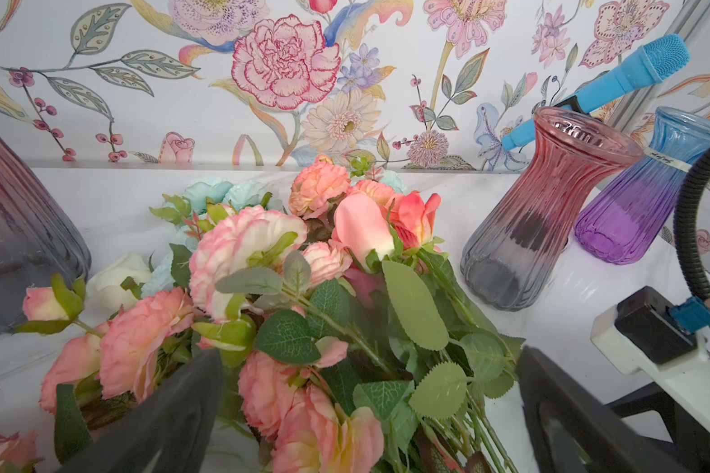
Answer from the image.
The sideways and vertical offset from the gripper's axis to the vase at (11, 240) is 27.5 centimeters left and 4.6 centimeters down.
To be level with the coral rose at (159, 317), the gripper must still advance 8.4 centimeters.
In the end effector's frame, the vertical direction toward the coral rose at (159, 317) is down.
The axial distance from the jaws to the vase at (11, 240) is 13.1 centimeters.
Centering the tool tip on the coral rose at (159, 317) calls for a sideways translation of 14.1 centimeters left.
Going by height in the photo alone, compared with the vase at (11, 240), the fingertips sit lower.
